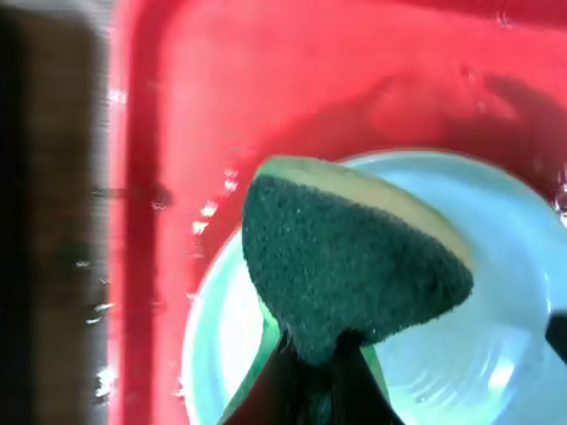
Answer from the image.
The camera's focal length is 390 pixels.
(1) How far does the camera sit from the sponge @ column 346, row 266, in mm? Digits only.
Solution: 81
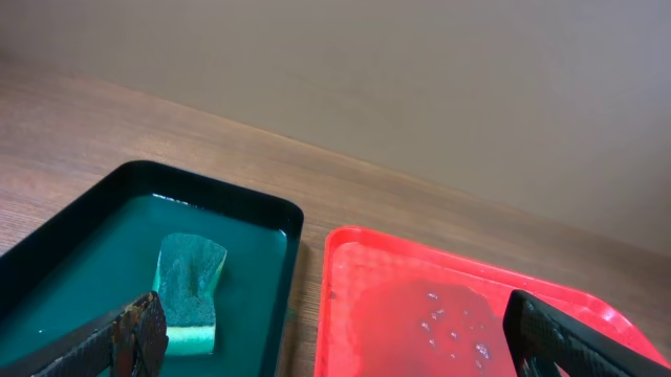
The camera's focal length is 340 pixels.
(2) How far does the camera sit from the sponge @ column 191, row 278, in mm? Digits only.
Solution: 262
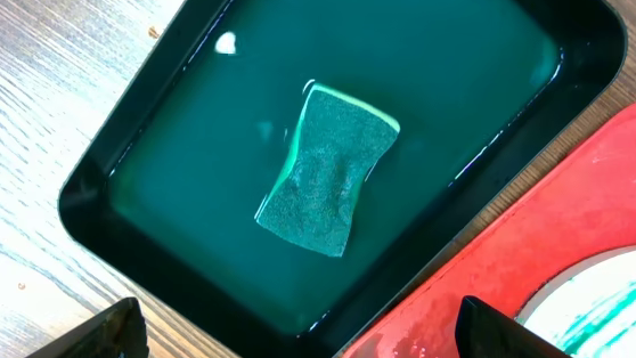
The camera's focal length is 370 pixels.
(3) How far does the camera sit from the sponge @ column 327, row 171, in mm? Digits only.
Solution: 212
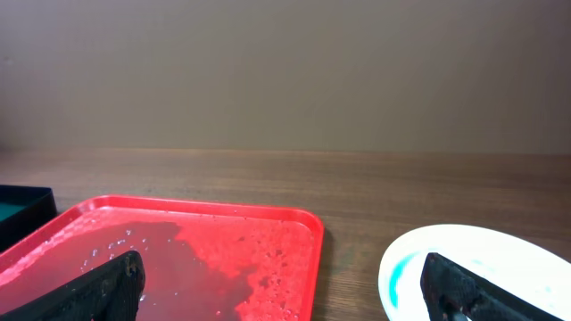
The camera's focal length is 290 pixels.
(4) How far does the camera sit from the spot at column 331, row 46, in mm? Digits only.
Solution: 544
